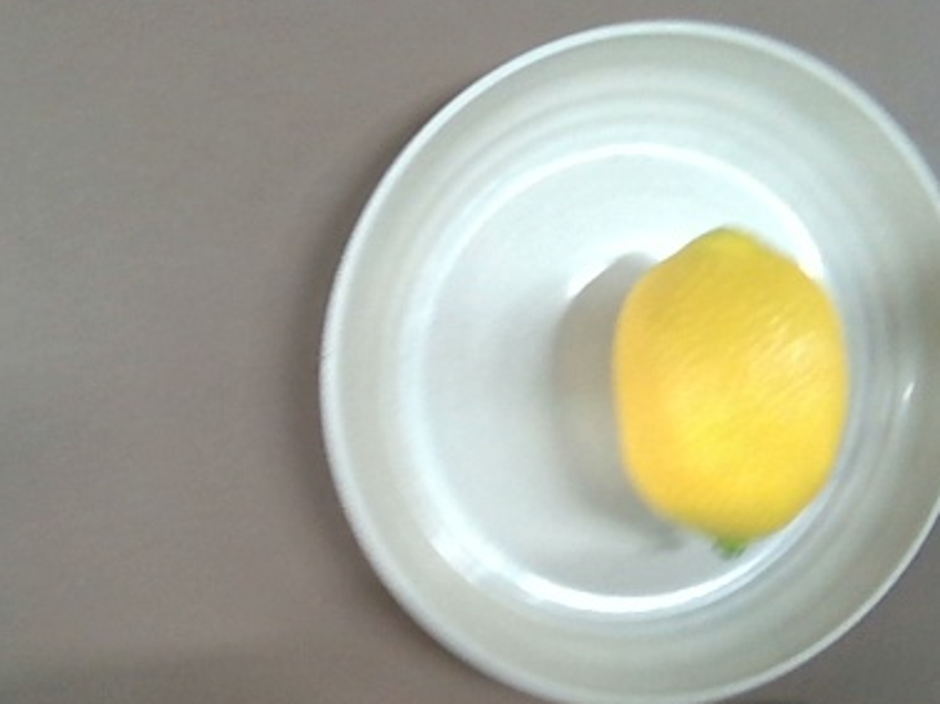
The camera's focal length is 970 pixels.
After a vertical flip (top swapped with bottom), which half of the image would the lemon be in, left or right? Right
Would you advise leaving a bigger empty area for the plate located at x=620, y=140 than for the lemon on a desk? Yes
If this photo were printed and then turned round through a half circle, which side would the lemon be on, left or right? Left
